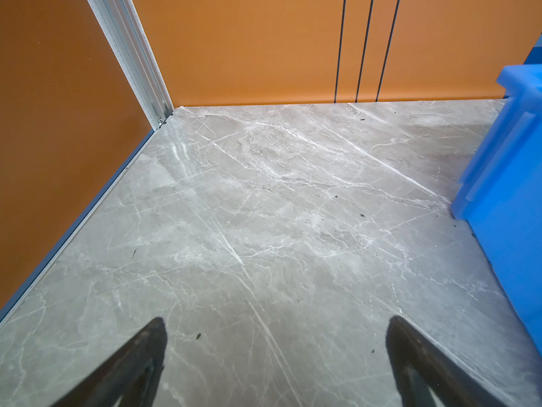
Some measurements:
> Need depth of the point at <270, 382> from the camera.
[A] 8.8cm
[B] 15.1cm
[B] 15.1cm
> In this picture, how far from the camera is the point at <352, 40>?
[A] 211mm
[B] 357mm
[B] 357mm
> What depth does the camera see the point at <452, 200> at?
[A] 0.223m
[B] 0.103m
[A] 0.223m
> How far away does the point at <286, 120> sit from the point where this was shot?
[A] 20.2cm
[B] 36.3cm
[B] 36.3cm
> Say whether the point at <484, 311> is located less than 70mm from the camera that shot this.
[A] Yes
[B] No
[B] No
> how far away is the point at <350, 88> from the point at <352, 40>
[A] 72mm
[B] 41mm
[A] 72mm
